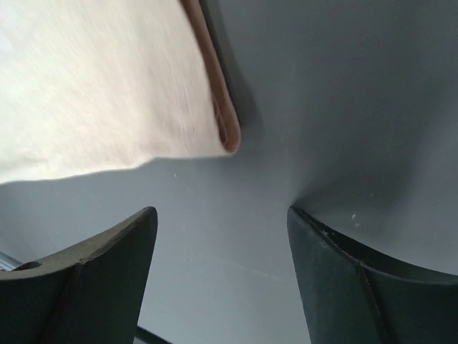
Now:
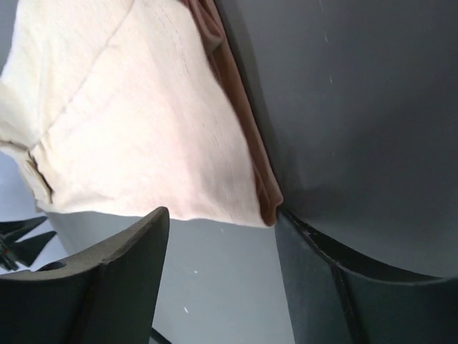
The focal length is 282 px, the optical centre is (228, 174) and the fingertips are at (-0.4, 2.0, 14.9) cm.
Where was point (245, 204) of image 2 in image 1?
[202, 130]
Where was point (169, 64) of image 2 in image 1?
out of view
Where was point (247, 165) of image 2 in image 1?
[204, 85]
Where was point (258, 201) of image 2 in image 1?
[217, 125]
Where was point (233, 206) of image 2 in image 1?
[189, 136]
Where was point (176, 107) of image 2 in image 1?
[119, 29]
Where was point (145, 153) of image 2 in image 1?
[82, 94]
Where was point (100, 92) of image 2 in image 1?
[20, 20]
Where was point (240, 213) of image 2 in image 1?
[197, 141]
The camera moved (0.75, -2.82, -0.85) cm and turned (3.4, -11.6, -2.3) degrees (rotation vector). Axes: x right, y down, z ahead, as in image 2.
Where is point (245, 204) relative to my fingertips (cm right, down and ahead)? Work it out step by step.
Same point in image 1: (202, 130)
Lens distortion: small
Without the rotation = (202, 130) rotated by (-3.4, 11.6, 2.3) degrees = (261, 147)
Disparity in y = 147 - 204 = -57 px
Pixels from centre = 147 - 174 = -27 px
Depth = (focal length * move down - pixels from centre * move ahead) / disparity = (282 * (-2.82) - (-27) * (-0.85)) / (-57) = (-795.24 - 22.95) / (-57) = -818.19 / (-57) = 14.4 cm
Right of the camera = (x - centre x) * depth / focal length = (245 - 228) * 14.4 / 282 = 0.9 cm
Down from the camera = (y - centre y) * depth / focal length = (204 - 174) * 14.4 / 282 = 1.5 cm
From the fingertips = (right, down, depth) - fingertips = (0.9, 1.5, 14.4) - (-0.4, 2.0, 14.9) = (1.3, -0.5, -0.5) cm
If I closed now, would that point be between the fingertips? yes
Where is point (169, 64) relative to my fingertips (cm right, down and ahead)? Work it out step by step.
Same point in image 1: out of view, so can't triangulate
Estimated depth: about 15.0 cm
Right of the camera = (x - centre x) * depth / focal length = (169 - 228) * 15.0 / 282 = -3.1 cm
Down from the camera = (y - centre y) * depth / focal length = (64 - 174) * 15.0 / 282 = -5.9 cm
From the fingertips = (right, down, depth) - fingertips = (-3.1, -5.9, 15.0) - (-0.4, 2.0, 14.9) = (-2.7, -7.9, 0.1) cm
If I closed now, would that point be between the fingertips? no
